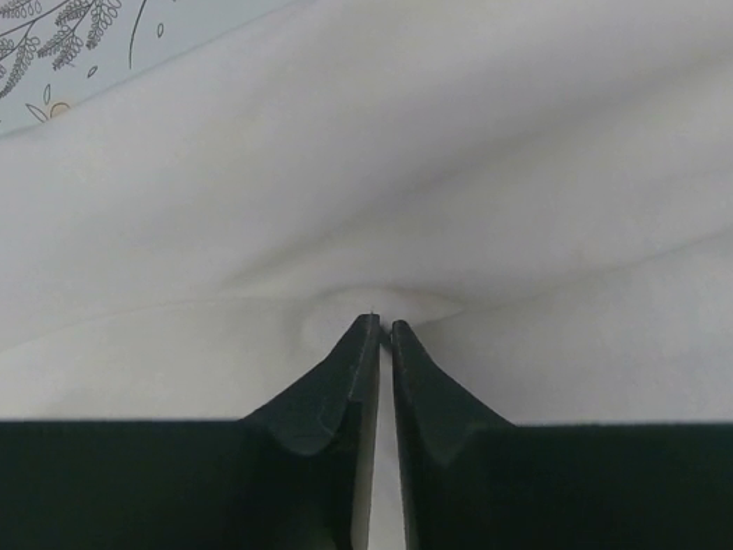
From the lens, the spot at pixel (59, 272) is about 21cm away.
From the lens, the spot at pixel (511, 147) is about 14cm away.
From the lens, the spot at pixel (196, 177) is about 18cm away.
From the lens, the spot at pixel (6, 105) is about 19cm away.
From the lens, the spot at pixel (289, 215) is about 17cm away.
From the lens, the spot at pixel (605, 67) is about 13cm away.
